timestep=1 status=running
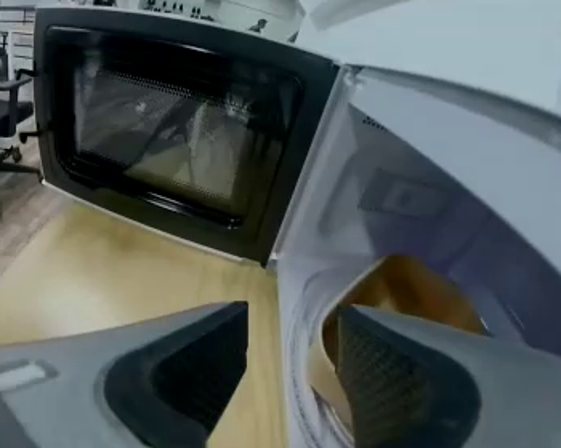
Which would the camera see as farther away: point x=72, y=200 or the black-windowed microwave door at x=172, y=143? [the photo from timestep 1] point x=72, y=200
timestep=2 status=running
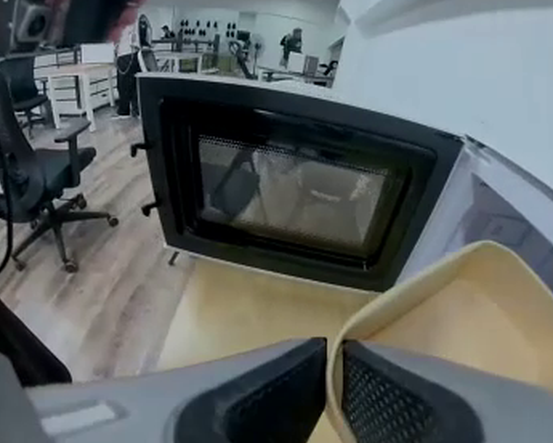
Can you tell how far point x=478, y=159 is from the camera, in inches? 6.6
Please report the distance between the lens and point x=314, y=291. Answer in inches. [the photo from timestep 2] 14.0
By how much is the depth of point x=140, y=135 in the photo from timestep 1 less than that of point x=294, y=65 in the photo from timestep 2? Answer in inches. 112.1
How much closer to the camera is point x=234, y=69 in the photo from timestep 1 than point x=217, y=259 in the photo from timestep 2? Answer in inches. 7.9
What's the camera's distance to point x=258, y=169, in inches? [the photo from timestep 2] 11.1
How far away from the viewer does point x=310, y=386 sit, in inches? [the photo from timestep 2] 3.5
